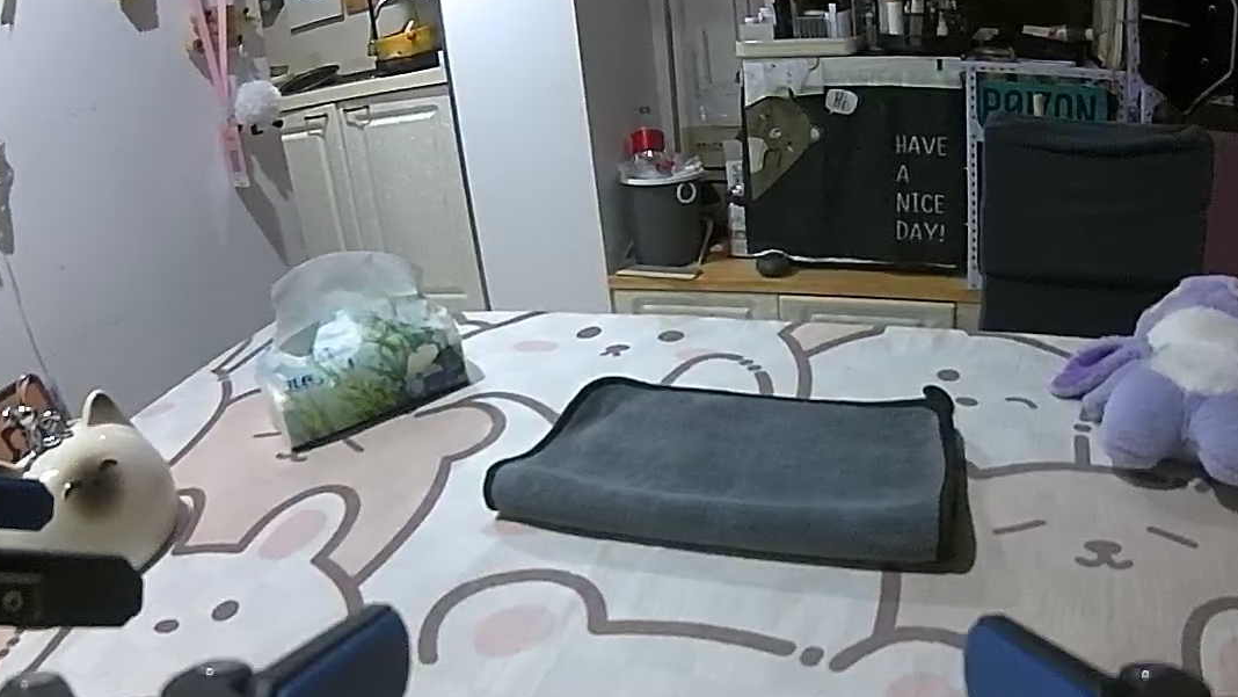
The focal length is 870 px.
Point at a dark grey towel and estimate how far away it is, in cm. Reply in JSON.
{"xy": [732, 472], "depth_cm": 57.4}
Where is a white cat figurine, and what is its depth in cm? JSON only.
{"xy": [107, 477], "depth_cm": 51.3}
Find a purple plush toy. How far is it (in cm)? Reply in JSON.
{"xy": [1208, 362], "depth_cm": 52.7}
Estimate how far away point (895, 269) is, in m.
2.306
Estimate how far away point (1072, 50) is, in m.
2.057
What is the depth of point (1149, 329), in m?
0.618
